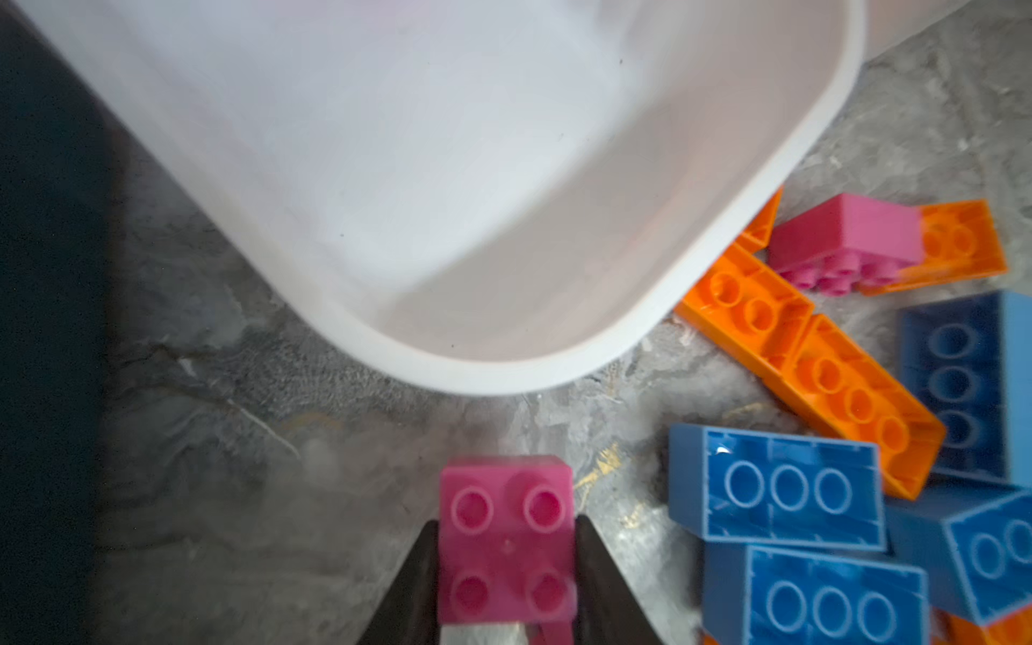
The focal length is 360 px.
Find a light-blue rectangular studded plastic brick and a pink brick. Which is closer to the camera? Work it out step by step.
Light-blue rectangular studded plastic brick: at (758, 487), depth ≈ 11.5 cm
Pink brick: at (507, 498), depth ≈ 8.4 cm
Depths: 8.4 < 11.5
Closer to the camera: pink brick
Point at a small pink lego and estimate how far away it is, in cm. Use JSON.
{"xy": [851, 243], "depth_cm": 12.3}
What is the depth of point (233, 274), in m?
0.123
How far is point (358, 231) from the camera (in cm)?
12.7
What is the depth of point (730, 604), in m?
0.112
